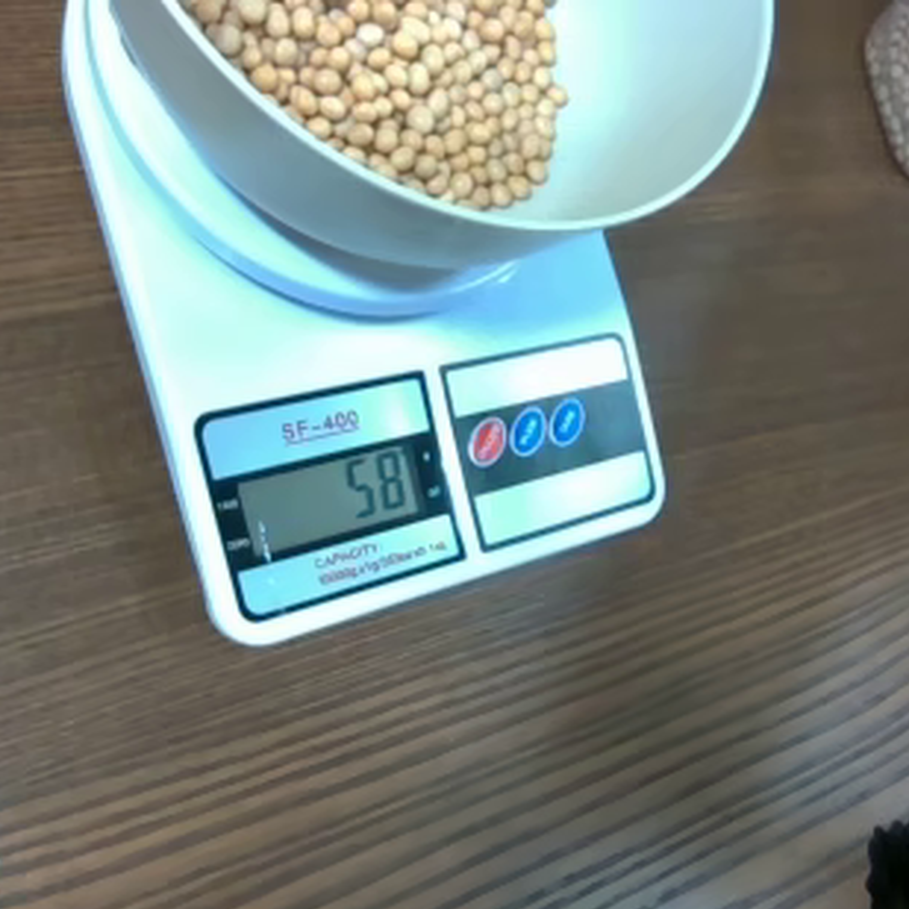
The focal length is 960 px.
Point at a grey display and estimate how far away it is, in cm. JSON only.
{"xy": [348, 495], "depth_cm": 26.2}
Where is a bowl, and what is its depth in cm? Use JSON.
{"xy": [663, 63], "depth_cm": 26.2}
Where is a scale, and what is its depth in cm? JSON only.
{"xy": [407, 416], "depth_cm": 27.0}
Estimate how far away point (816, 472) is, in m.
0.363
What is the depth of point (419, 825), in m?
0.275
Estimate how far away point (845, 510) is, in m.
0.367
